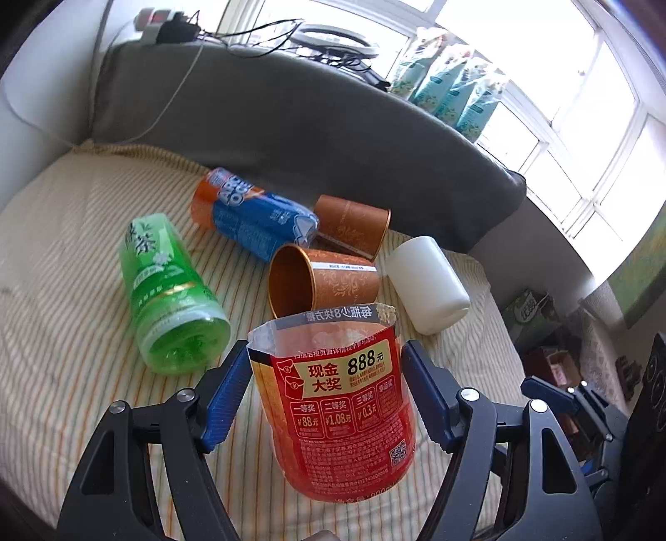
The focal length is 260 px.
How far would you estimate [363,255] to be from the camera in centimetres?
28.1

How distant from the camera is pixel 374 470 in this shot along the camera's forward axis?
90mm

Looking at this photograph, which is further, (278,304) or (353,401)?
(278,304)

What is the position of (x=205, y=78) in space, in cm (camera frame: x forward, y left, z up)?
(24.8, 17.4, 28.0)

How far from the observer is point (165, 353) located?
0.404 ft

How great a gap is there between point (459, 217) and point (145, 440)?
50.9 centimetres

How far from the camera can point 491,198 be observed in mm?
388

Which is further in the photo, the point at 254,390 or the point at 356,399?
the point at 254,390

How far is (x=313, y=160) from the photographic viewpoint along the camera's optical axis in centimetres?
35.8

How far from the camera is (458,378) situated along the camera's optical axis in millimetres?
246

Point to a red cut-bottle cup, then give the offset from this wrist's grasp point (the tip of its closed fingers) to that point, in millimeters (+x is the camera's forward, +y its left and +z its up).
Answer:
[341, 399], offset (-40, -5, -12)

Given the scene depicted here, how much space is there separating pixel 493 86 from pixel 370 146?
39.3 centimetres

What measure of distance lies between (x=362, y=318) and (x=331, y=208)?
0.637ft

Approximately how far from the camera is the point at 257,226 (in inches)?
8.59

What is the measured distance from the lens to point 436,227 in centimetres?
44.6

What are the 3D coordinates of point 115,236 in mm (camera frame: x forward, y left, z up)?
(197, 224, 42)

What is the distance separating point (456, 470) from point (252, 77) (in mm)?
408

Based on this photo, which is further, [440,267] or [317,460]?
[440,267]
